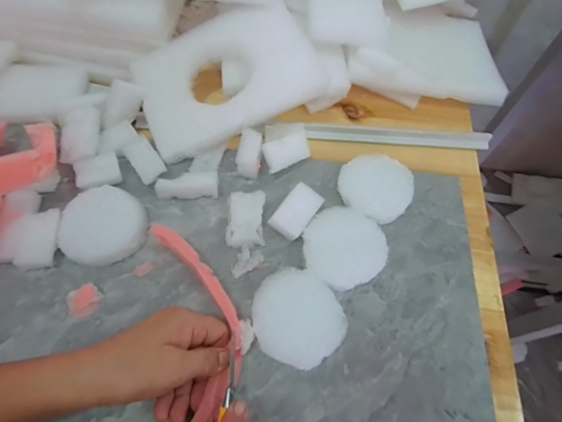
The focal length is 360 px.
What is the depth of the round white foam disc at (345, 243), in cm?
34.8
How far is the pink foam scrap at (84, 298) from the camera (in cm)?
32.3
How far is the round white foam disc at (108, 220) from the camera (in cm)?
34.8
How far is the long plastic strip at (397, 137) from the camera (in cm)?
44.1
